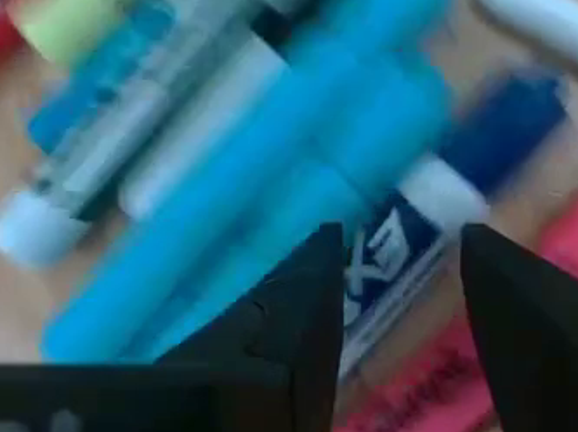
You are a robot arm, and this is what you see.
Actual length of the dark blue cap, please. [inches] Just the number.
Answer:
1
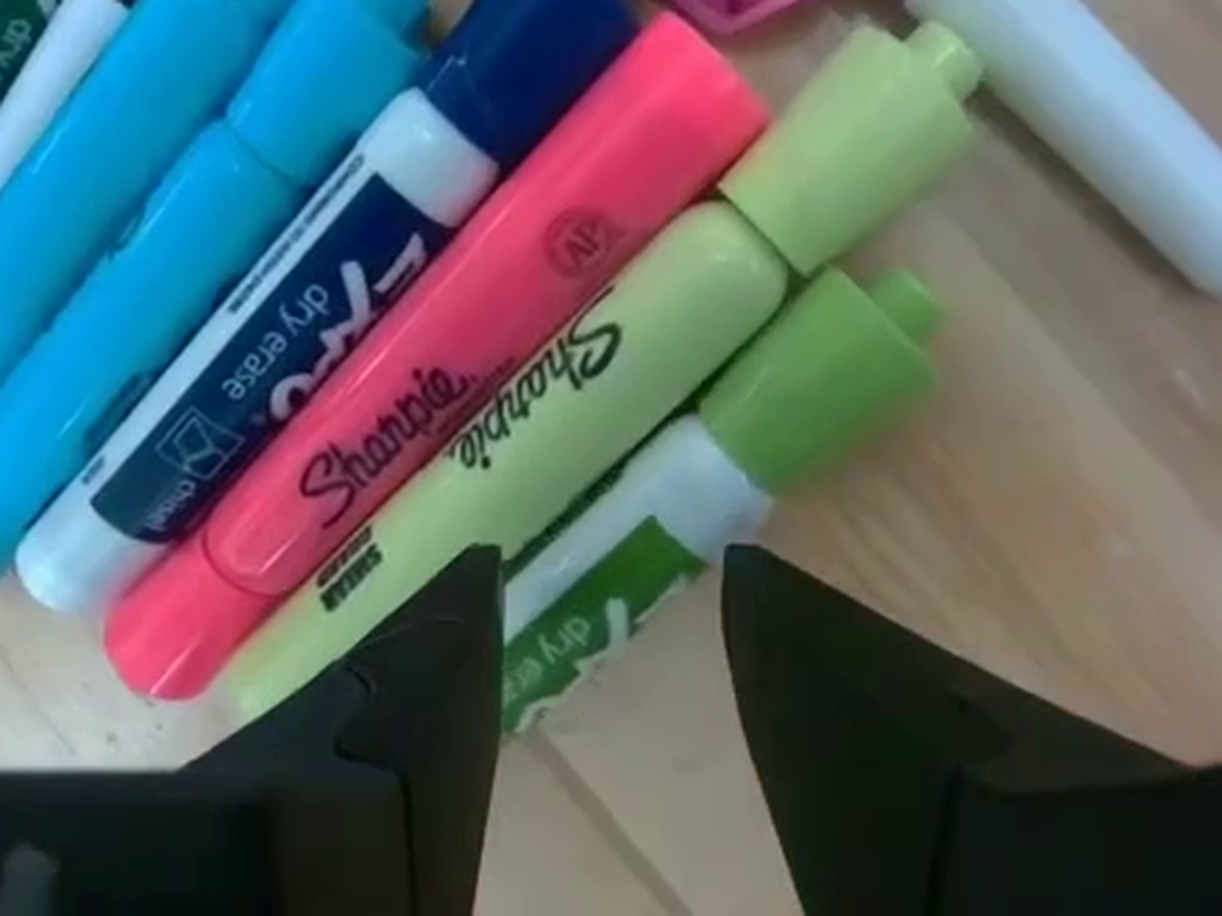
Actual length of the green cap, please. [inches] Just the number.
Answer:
1
